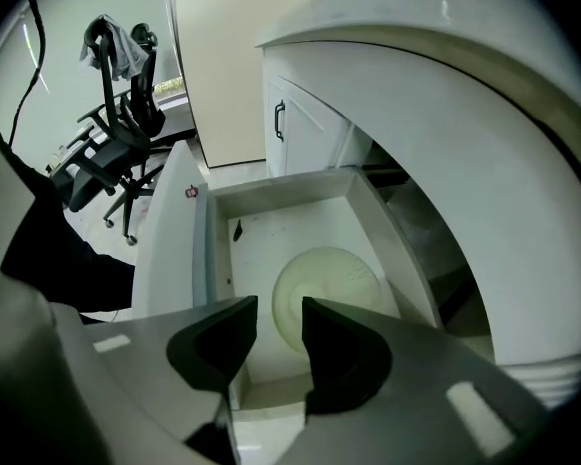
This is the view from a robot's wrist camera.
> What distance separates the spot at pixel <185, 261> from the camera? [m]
Looks like 0.114 m.
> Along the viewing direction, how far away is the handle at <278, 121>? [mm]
Estimated at 437 mm.
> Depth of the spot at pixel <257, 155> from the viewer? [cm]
The spot at pixel <257, 155> sits about 106.1 cm away.
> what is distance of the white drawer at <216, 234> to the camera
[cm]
The camera is 15.8 cm from the white drawer at <216, 234>.
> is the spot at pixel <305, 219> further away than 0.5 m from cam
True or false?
False
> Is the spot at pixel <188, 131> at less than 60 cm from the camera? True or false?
False
